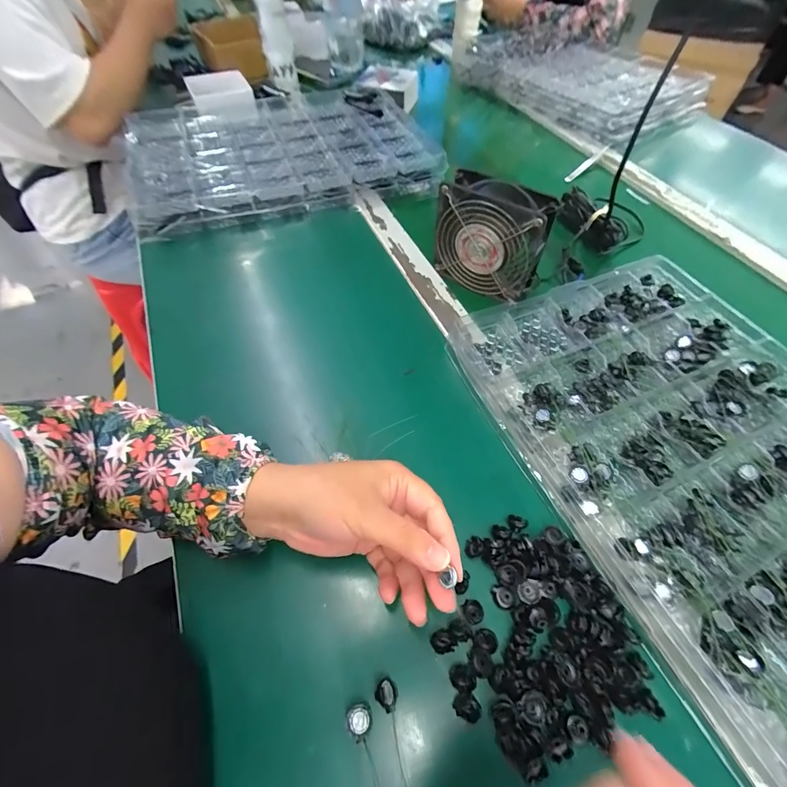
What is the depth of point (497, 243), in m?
0.393
